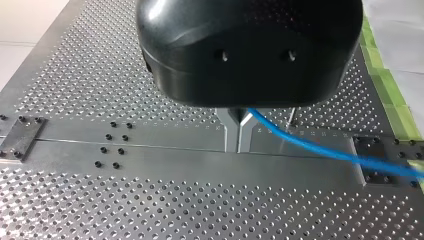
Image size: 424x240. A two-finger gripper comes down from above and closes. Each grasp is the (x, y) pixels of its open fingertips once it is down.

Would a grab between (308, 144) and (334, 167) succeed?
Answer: No

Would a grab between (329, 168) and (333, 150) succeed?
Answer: Yes

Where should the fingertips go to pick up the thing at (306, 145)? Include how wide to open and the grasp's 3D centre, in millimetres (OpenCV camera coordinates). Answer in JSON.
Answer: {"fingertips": [[319, 169], [322, 143]], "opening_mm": 60, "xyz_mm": [184, 46, 531]}

